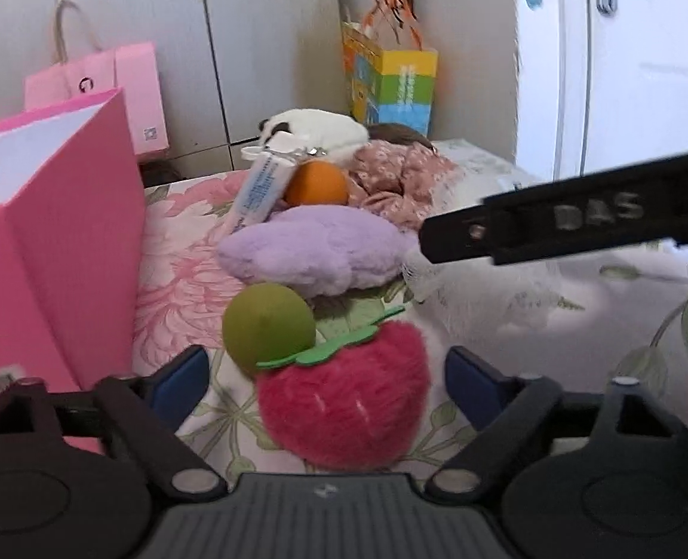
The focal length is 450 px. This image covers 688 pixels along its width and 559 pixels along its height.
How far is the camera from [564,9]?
20.27 inches

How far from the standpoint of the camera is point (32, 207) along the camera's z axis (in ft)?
0.36

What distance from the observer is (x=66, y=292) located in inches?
5.13

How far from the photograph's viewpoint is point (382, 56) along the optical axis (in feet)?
2.26

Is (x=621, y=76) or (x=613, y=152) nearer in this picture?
(x=621, y=76)

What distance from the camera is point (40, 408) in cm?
7.0

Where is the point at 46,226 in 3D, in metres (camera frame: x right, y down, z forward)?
(-0.096, -0.016, 0.120)

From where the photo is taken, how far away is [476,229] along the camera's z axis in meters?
0.14

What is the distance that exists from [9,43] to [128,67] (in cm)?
32.6

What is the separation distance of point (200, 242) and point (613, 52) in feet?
2.30

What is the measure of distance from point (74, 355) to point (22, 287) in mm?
32

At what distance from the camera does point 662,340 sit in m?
0.18

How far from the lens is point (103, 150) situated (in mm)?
216

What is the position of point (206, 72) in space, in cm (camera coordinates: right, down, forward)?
(-32.7, -49.2, 94.6)

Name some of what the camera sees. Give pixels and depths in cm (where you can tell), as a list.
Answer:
- white mesh (485, 291)
- purple plush (318, 255): 20.5 cm
- flowered bedspread (180, 261): 28.2 cm
- green ball (267, 328): 17.5 cm
- floral cloth (395, 178): 28.4 cm
- orange ball (316, 183): 27.2 cm

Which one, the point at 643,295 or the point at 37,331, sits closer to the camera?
the point at 37,331

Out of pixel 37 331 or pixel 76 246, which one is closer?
pixel 37 331

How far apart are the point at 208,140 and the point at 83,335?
0.99m
